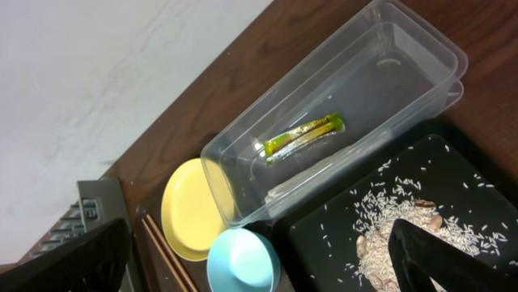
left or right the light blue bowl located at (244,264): left
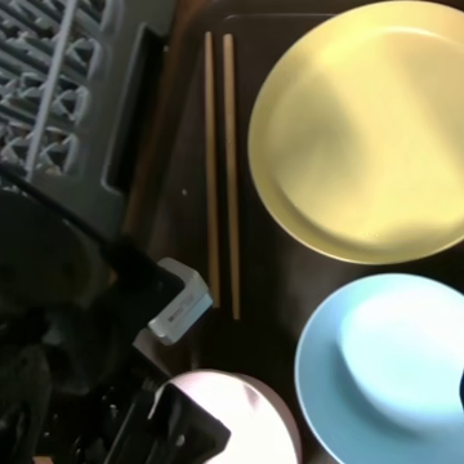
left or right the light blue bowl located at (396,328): right
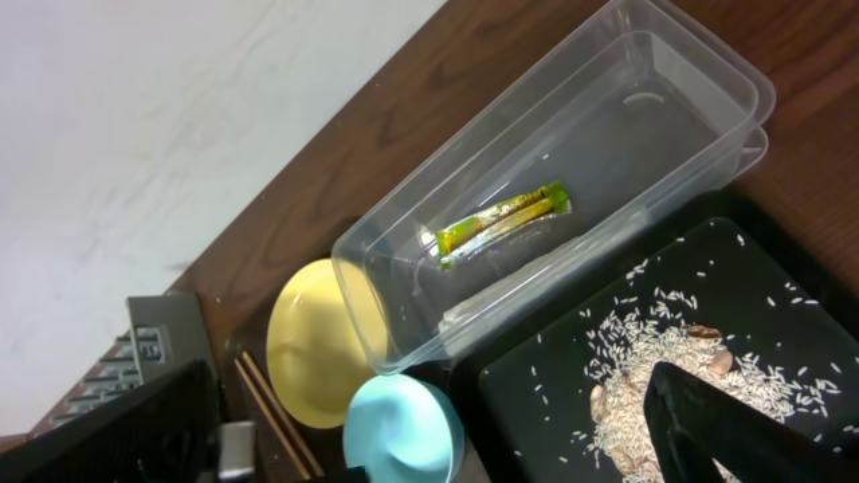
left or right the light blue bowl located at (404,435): left
